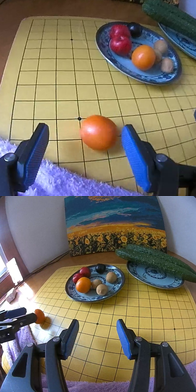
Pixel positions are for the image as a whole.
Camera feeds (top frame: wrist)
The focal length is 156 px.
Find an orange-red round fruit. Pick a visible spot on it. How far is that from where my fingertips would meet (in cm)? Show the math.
Where the fingertips would meet: pixel (83, 126), depth: about 13.1 cm
Orange-red round fruit: pixel (98, 132), depth: about 12.6 cm
Forward = object depth - fingertip depth = 12.6 - 13.1 = -0.5 cm
Right of the fingertips: about 1.2 cm
Down from the fingertips: about 0.4 cm
Distance = sqrt(forward^2 + right^2 + down^2) = sqrt((-0.5)^2 + 1.2^2 + 0.4^2) = 1.4 cm
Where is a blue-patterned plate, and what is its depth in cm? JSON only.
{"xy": [141, 78], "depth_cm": 19.4}
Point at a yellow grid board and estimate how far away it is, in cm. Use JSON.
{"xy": [65, 78], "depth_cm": 18.8}
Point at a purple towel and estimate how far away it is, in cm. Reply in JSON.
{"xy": [65, 192], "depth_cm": 10.4}
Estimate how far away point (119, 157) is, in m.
0.138
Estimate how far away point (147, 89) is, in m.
0.196
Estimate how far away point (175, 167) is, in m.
0.063
